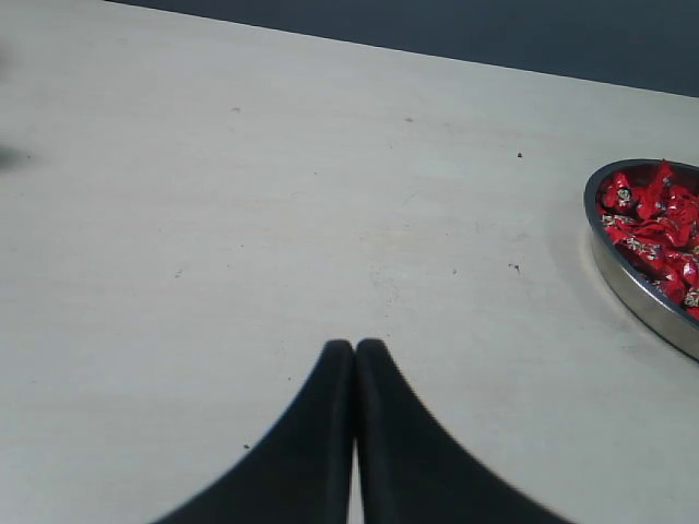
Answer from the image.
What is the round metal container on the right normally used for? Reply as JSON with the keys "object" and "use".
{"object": "round metal bowl", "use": "holding or serving food and small items"}
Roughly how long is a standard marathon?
About 42 kilometres
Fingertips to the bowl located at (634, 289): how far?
31.9 cm
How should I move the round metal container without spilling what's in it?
Keep it level and lift it gently
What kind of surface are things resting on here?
A pale, lightly marked tabletop
